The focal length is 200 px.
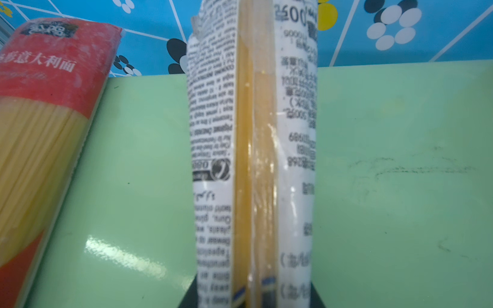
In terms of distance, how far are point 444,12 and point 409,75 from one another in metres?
0.129

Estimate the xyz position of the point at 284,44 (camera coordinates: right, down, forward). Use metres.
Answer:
(0.013, -0.036, 0.070)

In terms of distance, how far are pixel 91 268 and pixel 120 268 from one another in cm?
1.8

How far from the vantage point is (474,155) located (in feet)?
0.472

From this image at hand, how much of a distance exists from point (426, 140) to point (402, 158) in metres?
0.026

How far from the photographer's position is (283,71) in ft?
0.226

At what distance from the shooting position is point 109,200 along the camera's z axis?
0.135 m

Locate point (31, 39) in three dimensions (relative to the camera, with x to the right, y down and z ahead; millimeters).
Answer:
(-167, -82, 151)

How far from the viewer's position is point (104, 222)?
0.129 metres

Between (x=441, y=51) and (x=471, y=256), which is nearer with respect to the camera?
(x=471, y=256)

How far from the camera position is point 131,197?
0.446ft

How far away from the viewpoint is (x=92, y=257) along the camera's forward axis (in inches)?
4.73

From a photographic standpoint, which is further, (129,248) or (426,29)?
(426,29)

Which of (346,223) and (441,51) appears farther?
(441,51)

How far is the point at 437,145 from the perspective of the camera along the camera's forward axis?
0.485 feet

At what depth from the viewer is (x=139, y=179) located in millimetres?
141
